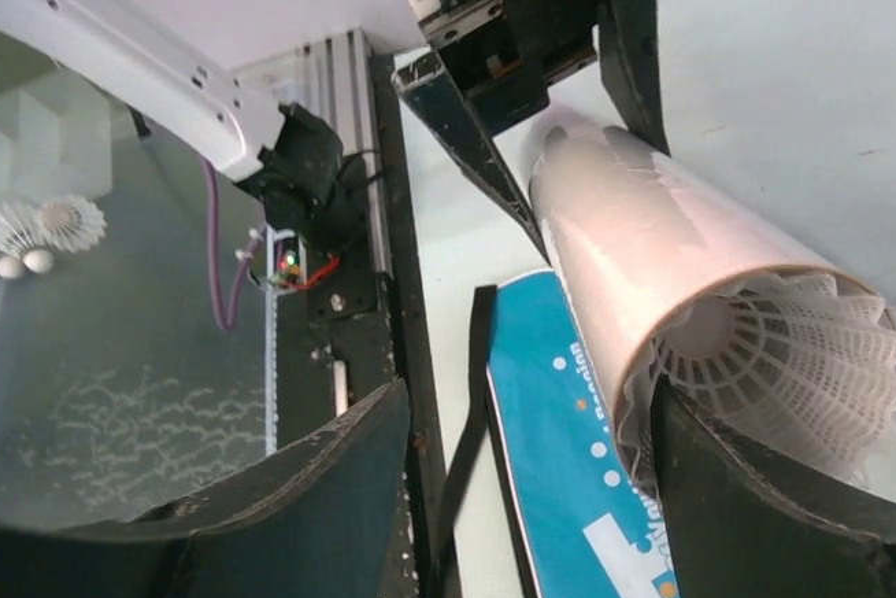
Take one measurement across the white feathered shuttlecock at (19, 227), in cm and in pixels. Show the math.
Real span ≈ 5.9 cm
Edge pixels: (6, 252), (31, 207)
Span in the image = √((31 − 6)² + (252 − 207)²) = 51 px
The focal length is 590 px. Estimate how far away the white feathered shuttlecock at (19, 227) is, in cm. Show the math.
Depth = focal length × real span / span in the image = 590 × 5.9 / 51 = 68.3 cm
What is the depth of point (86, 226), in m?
0.689
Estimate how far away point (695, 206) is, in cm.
15.7
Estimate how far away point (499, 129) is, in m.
0.309
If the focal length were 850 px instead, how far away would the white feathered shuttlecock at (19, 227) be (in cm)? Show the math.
Depth = focal length × real span / span in the image = 850 × 5.9 / 51 = 98.3 cm
